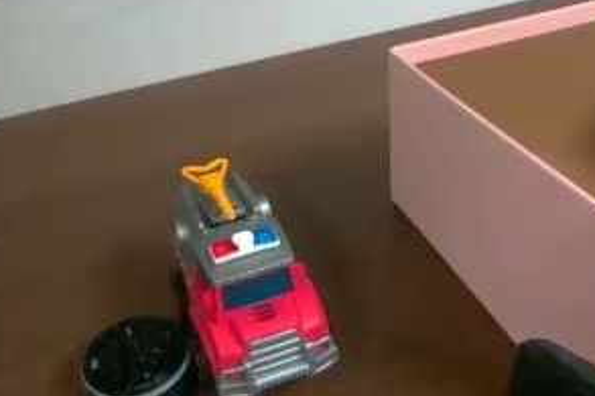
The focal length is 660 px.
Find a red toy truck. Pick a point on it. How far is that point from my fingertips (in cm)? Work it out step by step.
Where the fingertips would meet: pixel (194, 379), depth ~ 9.5 cm
Red toy truck: pixel (250, 303), depth ~ 28.8 cm
Ahead = object depth - fingertip depth = 28.8 - 9.5 = 19.3 cm
Right of the fingertips ~ 2.3 cm
Down from the fingertips ~ 3.5 cm
Straight-line distance = sqrt(ahead**2 + right**2 + down**2) = sqrt(19.3**2 + 2.3**2 + 3.5**2) = 19.7 cm
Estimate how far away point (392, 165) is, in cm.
40.4
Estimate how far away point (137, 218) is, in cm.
44.3
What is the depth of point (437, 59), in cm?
36.5
